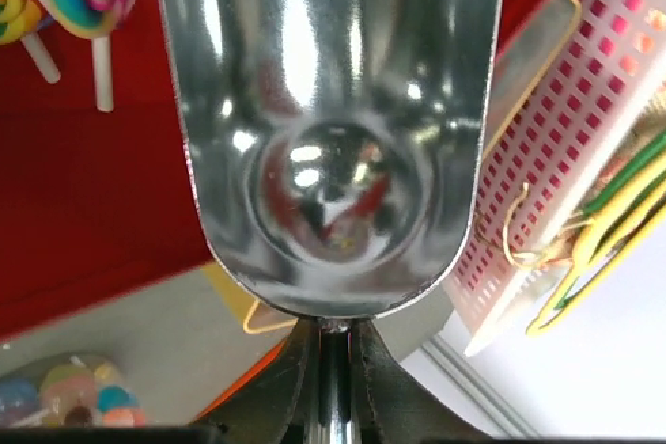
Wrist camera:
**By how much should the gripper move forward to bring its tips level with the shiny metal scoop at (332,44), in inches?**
0.5

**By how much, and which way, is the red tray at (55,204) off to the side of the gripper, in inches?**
left 3.0

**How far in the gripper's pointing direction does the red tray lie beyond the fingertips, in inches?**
0.9

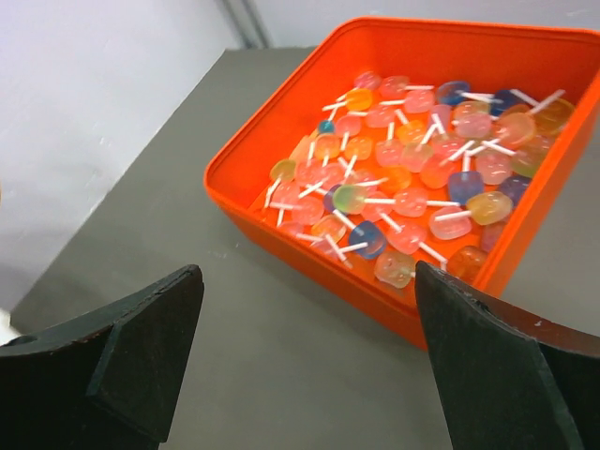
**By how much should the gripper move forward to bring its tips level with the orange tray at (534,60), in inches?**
5.6

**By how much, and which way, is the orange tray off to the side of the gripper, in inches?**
right 5.5

